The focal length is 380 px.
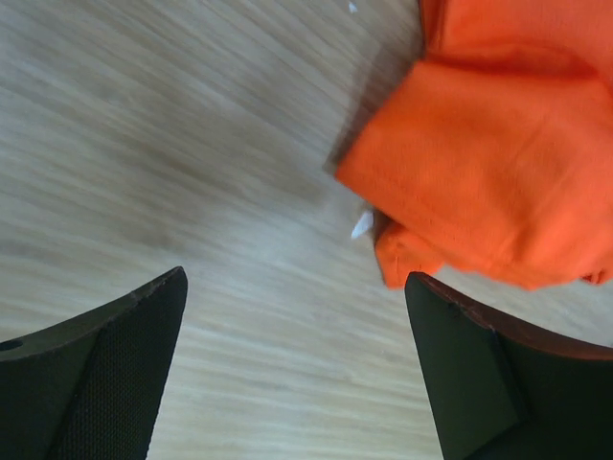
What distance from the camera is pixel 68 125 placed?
0.429ft

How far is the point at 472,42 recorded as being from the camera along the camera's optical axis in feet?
0.492

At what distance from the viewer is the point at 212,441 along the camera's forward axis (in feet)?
0.720

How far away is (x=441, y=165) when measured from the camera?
16.5 cm

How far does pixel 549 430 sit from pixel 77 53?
0.536 feet

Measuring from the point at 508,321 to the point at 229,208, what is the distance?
11.6cm

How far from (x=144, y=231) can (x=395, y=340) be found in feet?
0.549

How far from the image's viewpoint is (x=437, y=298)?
4.51 inches

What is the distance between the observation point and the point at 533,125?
14.7 cm

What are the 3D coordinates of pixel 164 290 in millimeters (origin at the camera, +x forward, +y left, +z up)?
(123, 47, -19)

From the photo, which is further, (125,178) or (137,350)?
(125,178)

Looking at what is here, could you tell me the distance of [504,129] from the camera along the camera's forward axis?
0.495ft

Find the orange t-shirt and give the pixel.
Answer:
(498, 144)

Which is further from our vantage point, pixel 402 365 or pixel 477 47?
pixel 402 365

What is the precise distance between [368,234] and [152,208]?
107mm

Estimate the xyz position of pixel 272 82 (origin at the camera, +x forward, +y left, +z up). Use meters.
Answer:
(0.151, 0.014, 0.060)

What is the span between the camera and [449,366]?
106 mm

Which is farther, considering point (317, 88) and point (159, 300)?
point (317, 88)
